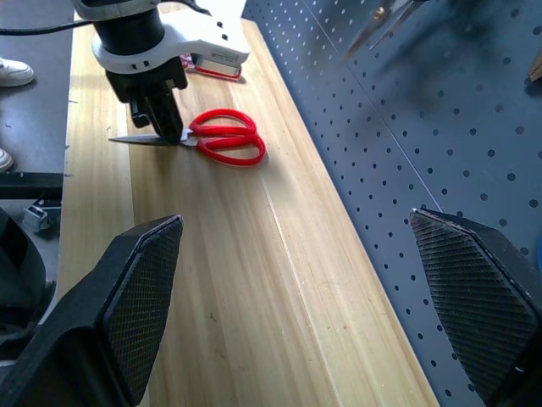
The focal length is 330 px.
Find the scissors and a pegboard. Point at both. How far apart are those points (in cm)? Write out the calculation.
Scissors: at (215, 139), depth ≈ 38.5 cm
Pegboard: at (428, 120), depth ≈ 31.2 cm
Offset across the image ≈ 21.1 cm
Depth offset = 38.5 - 31.2 = 7.3 cm
Straight-line distance = √(offset across the image² + depth offset²) = √(21.1² + 7.3²) = 22.3 cm
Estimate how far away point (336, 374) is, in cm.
27.3
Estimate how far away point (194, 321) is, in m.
0.254
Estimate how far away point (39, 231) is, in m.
0.905
